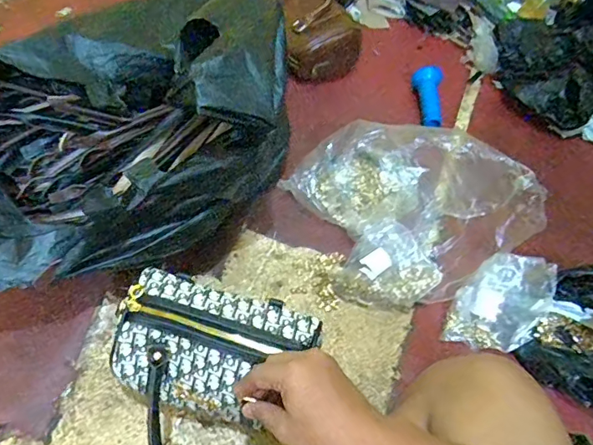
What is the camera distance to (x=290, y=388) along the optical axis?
38.4 cm

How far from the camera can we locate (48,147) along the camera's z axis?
639 mm

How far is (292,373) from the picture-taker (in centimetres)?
38.3

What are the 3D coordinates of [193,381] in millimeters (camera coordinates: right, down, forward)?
(-106, 164, 477)

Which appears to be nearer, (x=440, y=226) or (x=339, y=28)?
(x=440, y=226)

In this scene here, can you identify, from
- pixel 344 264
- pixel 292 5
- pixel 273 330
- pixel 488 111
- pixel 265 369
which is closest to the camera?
pixel 265 369

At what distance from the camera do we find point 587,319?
68.6cm

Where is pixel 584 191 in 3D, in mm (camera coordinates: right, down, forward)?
(646, -69, 1119)

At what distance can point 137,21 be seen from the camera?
3.523 feet

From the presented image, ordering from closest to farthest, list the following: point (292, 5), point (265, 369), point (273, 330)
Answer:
1. point (265, 369)
2. point (273, 330)
3. point (292, 5)

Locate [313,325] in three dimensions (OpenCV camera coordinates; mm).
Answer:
(17, 108, 493)

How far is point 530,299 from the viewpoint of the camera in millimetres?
678

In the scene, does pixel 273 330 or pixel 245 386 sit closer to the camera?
pixel 245 386

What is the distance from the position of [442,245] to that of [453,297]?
90 millimetres

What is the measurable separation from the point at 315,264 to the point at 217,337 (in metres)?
0.28

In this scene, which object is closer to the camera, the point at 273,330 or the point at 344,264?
the point at 273,330

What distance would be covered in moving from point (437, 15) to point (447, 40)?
0.07 meters

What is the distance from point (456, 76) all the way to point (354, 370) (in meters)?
0.86

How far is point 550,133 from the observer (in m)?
1.06

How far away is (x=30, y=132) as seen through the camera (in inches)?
24.83

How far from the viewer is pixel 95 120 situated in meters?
0.65

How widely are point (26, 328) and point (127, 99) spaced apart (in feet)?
1.11

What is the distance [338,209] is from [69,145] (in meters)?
0.42
